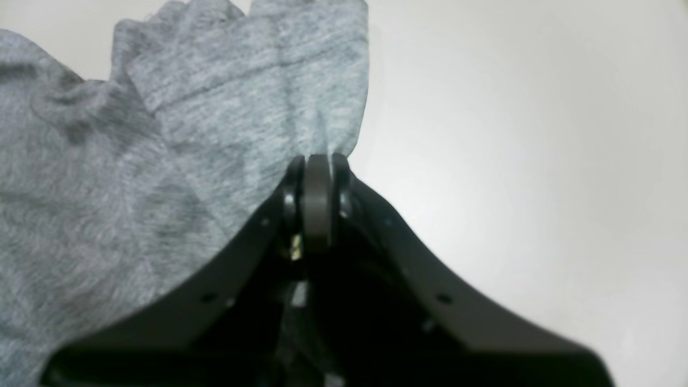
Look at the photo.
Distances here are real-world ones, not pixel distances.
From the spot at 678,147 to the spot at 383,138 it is 3.9 inches.
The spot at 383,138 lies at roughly 4.4 inches from the camera.
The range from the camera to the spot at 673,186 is 3.8 inches.
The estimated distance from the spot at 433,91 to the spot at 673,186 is 3.4 inches.
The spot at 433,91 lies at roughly 4.4 inches from the camera.
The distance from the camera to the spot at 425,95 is 4.4 inches.
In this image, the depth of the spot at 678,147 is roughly 3.9 inches.
